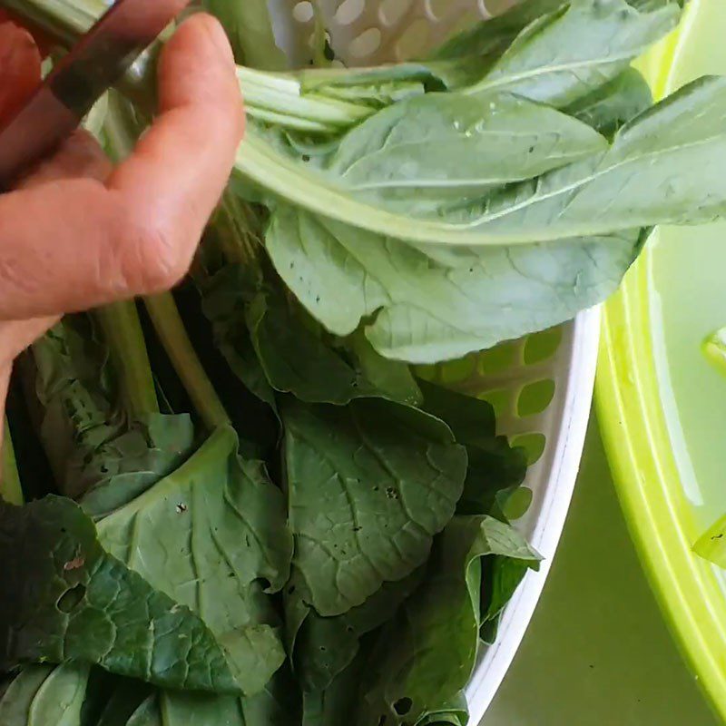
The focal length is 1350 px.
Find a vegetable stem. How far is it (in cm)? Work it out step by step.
Position in the image: (186, 359)
Edges: (153, 296), (217, 426)
Apparent size = √((217 - 153)² + (426 - 296)²) = 145 px
Actual size ≈ 4.3 cm
Distance from the camera = focal length · actual size / apparent size = 1350 · 4.3 / 145 = 40.0 cm
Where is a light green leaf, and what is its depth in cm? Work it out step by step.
Position in the image: (437, 283)
Edges: (281, 276), (612, 290)
Apparent size = √((612 - 281)² + (290 - 276)²) = 331 px
Actual size ≈ 8.6 cm
Distance from the camera = focal length · actual size / apparent size = 1350 · 8.6 / 331 = 35.1 cm
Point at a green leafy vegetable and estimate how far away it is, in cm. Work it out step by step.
Position in the image: (455, 148)
Edges: (329, 167), (602, 137)
Apparent size = √((602 - 329)² + (167 - 137)²) = 275 px
Actual size ≈ 7.0 cm
Distance from the camera = focal length · actual size / apparent size = 1350 · 7.0 / 275 = 34.4 cm
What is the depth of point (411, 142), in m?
0.342
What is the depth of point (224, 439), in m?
0.373
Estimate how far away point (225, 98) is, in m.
0.263
